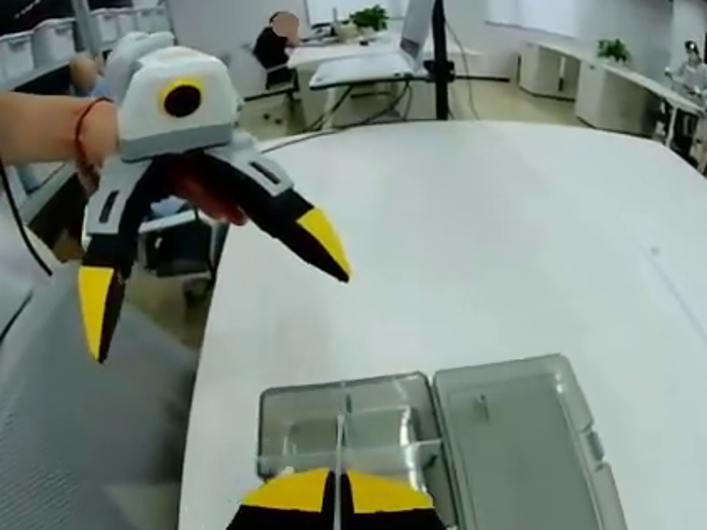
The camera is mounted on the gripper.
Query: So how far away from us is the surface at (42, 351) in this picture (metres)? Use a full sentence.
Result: The estimated depth of the surface at (42, 351) from the camera is 0.17 m.
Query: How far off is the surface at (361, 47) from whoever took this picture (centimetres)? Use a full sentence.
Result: The surface at (361, 47) has a depth from the camera of 217 cm.
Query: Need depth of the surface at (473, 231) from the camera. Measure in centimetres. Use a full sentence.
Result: The z-distance from the camera to the surface at (473, 231) is 42 cm.
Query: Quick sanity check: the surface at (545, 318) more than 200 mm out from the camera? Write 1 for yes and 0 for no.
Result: 1
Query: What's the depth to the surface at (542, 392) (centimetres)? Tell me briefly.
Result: The surface at (542, 392) is at a depth of 22 cm.
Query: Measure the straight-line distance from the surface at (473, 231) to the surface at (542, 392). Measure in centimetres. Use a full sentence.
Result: The surface at (542, 392) lies at a distance from the surface at (473, 231) of about 23 cm.
